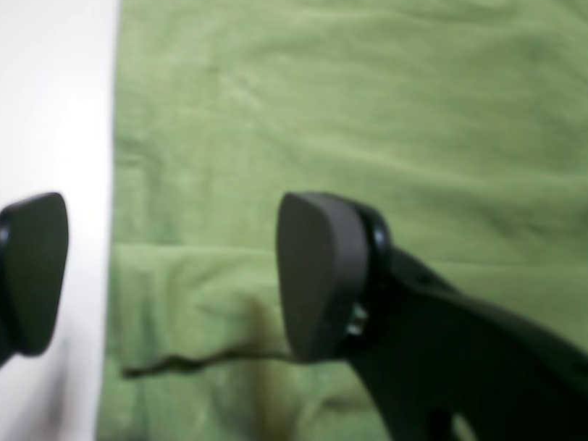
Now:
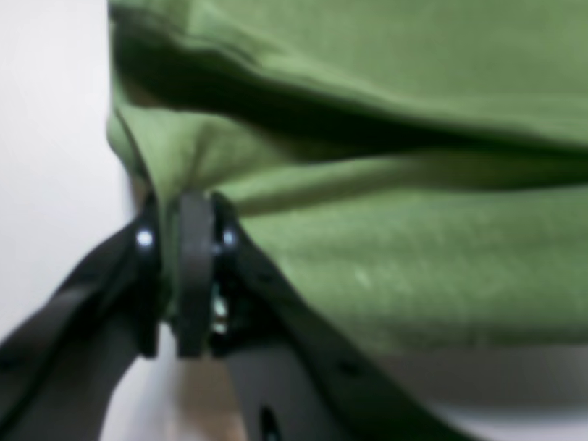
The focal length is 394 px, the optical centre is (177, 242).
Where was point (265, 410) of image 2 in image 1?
on the gripper
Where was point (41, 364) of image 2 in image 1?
on the gripper
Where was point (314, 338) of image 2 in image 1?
on the gripper
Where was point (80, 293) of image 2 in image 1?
on the gripper
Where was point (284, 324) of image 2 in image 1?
on the gripper
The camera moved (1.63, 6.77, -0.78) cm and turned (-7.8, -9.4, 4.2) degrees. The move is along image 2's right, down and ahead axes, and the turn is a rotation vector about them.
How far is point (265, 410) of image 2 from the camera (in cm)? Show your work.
Same point in image 1: it moves with the camera, so can't triangulate
Depth by eye ≈ 8.2 cm
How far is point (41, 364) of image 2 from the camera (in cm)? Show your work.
Same point in image 1: it moves with the camera, so can't triangulate
Depth by eye ≈ 6.0 cm
